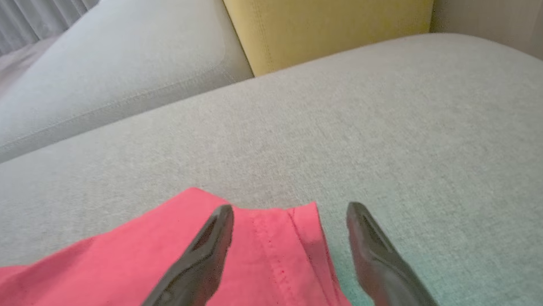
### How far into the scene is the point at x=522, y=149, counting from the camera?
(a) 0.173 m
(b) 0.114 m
a

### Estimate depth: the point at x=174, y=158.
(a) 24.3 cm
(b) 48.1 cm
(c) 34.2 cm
a

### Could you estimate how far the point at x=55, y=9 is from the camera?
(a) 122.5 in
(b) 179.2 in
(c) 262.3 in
a

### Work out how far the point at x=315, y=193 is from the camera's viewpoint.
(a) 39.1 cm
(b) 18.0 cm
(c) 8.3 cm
b

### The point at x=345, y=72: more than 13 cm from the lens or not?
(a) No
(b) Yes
b

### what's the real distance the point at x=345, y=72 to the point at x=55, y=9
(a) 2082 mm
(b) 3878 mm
b

